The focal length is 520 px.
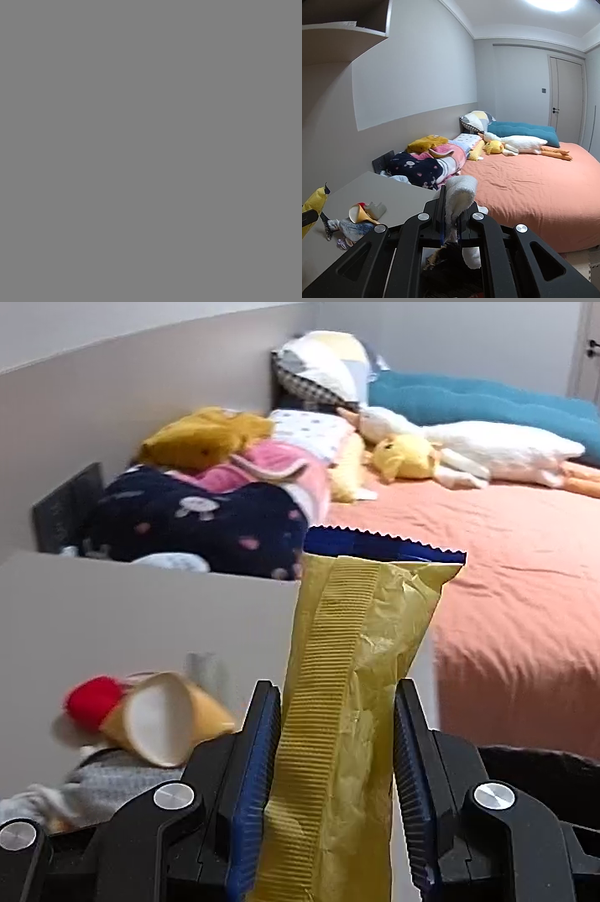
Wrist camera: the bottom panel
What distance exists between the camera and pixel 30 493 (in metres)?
0.577

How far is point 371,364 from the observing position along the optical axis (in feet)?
6.663

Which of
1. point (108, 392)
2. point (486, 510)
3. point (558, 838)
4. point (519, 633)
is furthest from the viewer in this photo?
point (486, 510)

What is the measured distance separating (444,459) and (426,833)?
1.633m

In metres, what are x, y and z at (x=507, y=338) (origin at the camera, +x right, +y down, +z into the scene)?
(1.160, -1.497, 2.507)

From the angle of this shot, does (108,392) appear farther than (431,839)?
Yes

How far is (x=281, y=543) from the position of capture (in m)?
0.655

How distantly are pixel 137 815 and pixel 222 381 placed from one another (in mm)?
1325

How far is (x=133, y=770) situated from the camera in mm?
271

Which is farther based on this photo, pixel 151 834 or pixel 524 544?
pixel 524 544

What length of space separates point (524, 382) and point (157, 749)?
304.4 cm

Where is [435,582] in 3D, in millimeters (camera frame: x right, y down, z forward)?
(35, -5, 130)

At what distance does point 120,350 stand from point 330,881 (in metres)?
0.828

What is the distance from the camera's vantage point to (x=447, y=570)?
5.20 inches

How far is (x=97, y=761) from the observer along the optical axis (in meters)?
0.289

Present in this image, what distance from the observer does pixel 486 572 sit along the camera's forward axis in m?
1.102

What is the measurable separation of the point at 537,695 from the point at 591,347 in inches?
102.46

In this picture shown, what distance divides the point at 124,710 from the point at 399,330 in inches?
112.30

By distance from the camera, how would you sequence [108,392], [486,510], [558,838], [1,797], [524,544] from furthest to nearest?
[486,510]
[524,544]
[108,392]
[1,797]
[558,838]

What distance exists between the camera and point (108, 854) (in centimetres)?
6.6

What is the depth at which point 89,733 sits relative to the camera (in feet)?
1.165

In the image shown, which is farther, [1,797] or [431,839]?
[1,797]

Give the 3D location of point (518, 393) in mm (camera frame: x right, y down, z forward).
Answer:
(893, -862, 1885)
